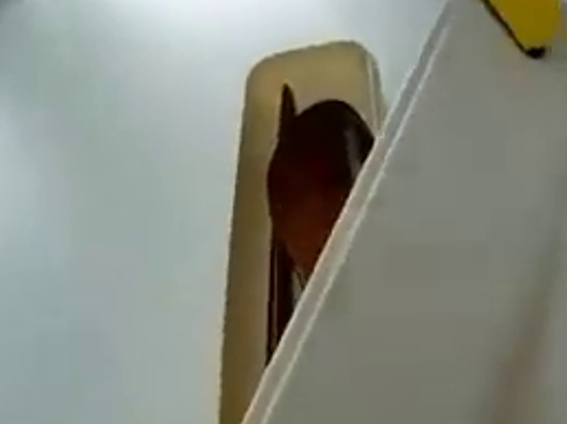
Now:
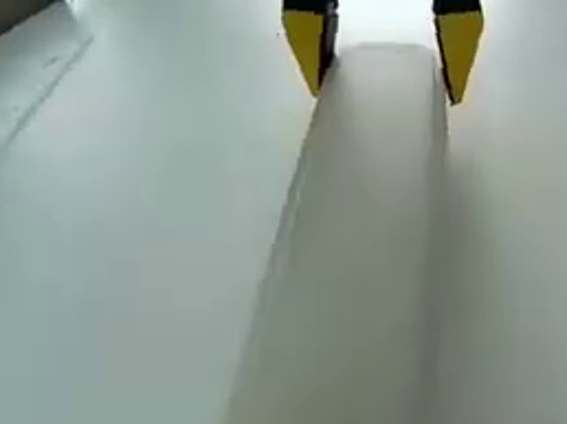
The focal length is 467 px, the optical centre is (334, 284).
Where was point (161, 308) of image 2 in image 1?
out of view
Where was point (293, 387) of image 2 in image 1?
out of view
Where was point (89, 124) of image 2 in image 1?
out of view
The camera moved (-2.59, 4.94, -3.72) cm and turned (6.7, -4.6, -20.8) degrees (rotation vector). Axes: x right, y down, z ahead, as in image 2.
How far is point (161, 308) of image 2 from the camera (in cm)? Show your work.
Same point in image 1: out of view, so can't triangulate
Estimated depth ≈ 18.5 cm
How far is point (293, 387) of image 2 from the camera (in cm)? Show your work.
Same point in image 1: out of view, so can't triangulate
Estimated depth ≈ 11.4 cm
